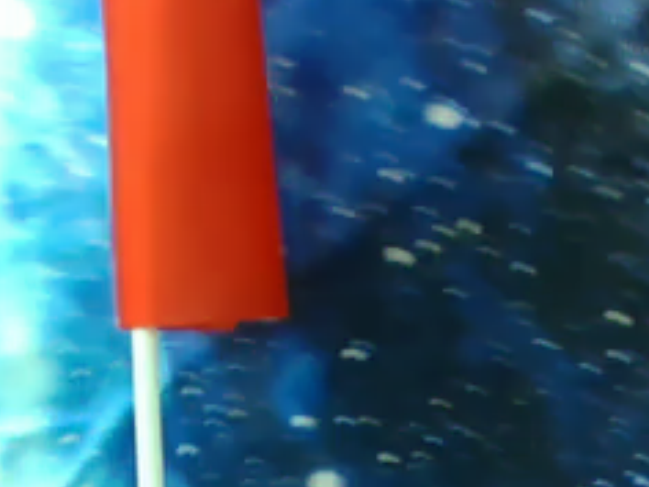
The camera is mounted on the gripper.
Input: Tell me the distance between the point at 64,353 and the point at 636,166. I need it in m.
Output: 0.180 meters.
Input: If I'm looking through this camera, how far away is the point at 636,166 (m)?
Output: 0.376 meters.
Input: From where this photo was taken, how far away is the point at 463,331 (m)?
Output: 0.379 meters.
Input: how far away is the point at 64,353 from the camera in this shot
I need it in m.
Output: 0.382 meters.
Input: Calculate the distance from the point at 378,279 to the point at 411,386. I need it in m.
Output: 0.034 meters.
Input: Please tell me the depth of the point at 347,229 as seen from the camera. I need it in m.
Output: 0.379 meters.
